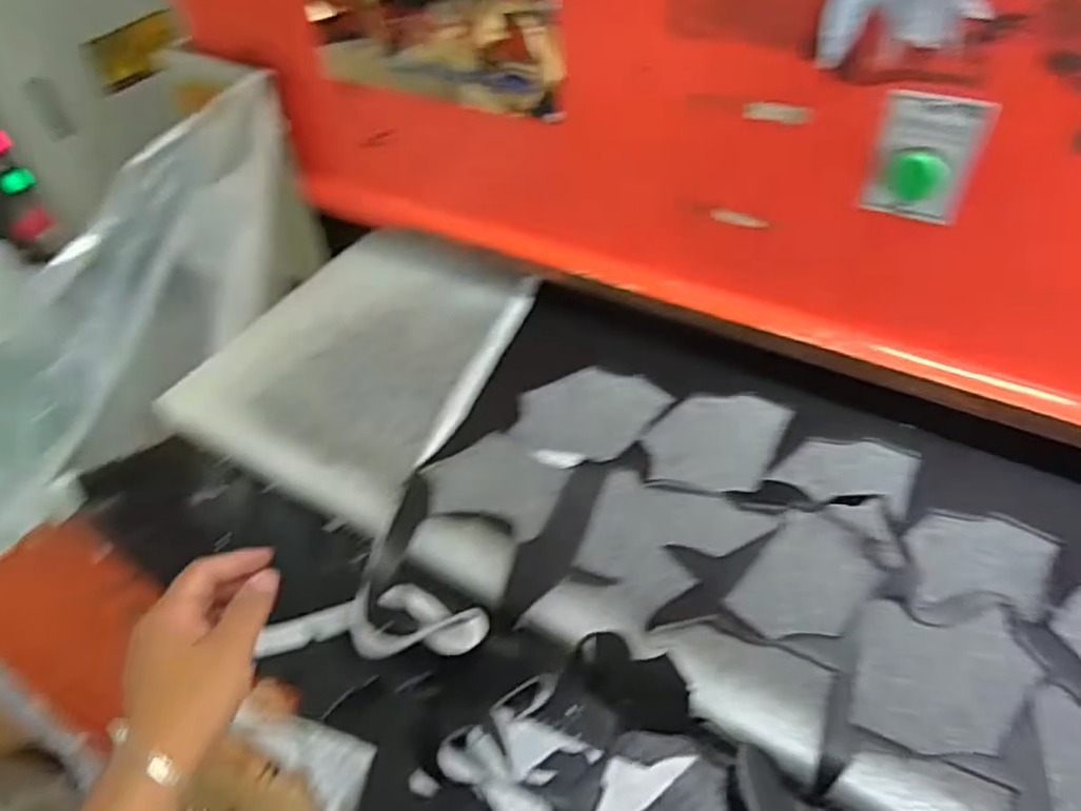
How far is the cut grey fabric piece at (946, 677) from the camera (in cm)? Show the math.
Endpoints: (856, 675), (1041, 675)
Physical size ≈ 12.9 cm
Size in the image = 1041 - 856 = 185 px
Focal length ≈ 710 px
Depth = focal length * physical size / size in the image = 710 * 12.9 / 185 = 49.5 cm
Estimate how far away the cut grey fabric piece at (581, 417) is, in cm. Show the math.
Endpoints: (524, 444), (660, 388)
Physical size ≈ 14.1 cm
Size in the image = sqrt((660 - 524)^2 + (444 - 388)^2) = 147 px
Depth = focal length * physical size / size in the image = 710 * 14.1 / 147 = 68.1 cm
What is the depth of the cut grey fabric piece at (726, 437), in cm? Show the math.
Endpoints: (642, 439), (780, 439)
Physical size ≈ 12.5 cm
Size in the image = 780 - 642 = 138 px
Depth = focal length * physical size / size in the image = 710 * 12.5 / 138 = 64.3 cm
